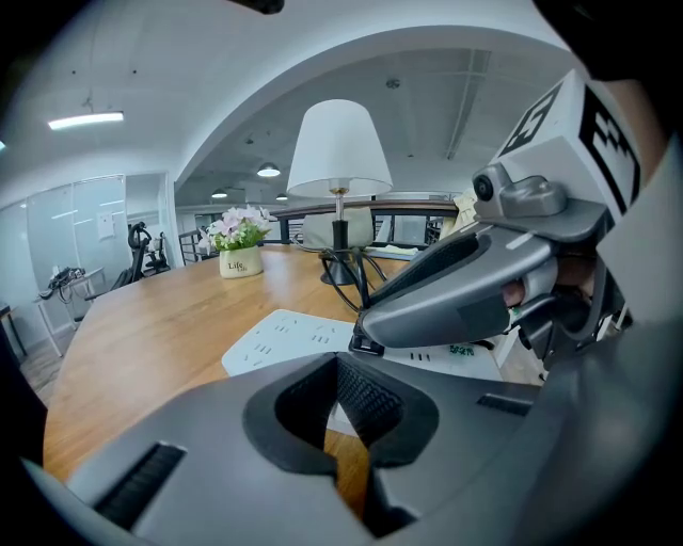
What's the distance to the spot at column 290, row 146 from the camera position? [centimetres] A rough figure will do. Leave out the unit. 339
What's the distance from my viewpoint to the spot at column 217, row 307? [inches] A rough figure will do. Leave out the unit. 10
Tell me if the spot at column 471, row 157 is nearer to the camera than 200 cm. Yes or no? No.
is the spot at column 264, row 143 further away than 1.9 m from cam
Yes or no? Yes.
